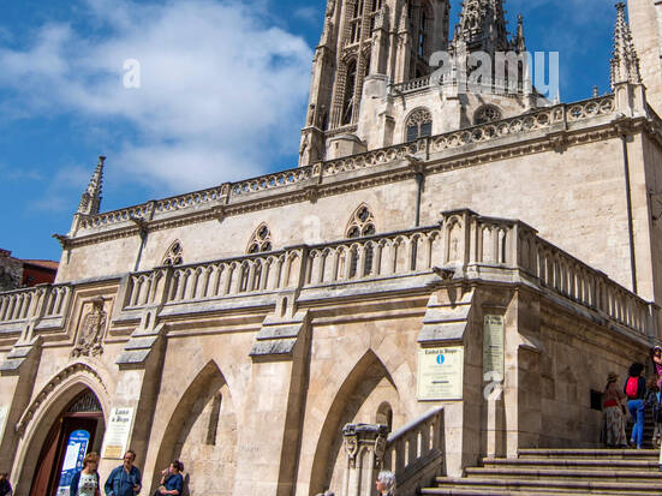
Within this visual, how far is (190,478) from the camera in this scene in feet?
42.5

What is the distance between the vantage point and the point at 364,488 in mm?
8141

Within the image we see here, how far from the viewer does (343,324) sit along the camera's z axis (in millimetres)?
10877

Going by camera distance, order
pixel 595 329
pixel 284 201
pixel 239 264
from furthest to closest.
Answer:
pixel 284 201
pixel 239 264
pixel 595 329

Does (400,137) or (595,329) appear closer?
(595,329)

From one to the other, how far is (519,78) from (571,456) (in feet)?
151

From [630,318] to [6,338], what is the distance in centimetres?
1391

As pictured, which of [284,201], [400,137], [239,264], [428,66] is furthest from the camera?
[428,66]

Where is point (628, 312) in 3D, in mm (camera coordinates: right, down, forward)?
(5680, 1282, 12231)

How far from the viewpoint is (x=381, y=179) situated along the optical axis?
19391 mm

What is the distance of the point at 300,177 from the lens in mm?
21784

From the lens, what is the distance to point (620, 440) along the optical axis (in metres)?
10.8

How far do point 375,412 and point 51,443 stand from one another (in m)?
8.61

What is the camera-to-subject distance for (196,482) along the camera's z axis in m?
12.8

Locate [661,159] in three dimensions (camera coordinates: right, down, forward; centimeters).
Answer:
(780, -202, 1452)

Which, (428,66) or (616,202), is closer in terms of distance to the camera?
(616,202)

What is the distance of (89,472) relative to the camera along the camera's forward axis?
10.9 meters

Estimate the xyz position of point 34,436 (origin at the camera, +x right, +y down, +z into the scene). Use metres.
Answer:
(-5.66, 3.58, 16.30)

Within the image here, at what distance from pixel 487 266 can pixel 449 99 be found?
32.5 metres

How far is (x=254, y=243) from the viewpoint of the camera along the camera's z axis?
73.0 feet

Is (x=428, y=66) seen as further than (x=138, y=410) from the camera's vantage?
Yes

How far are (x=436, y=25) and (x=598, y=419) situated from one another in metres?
48.9

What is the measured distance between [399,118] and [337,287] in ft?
111
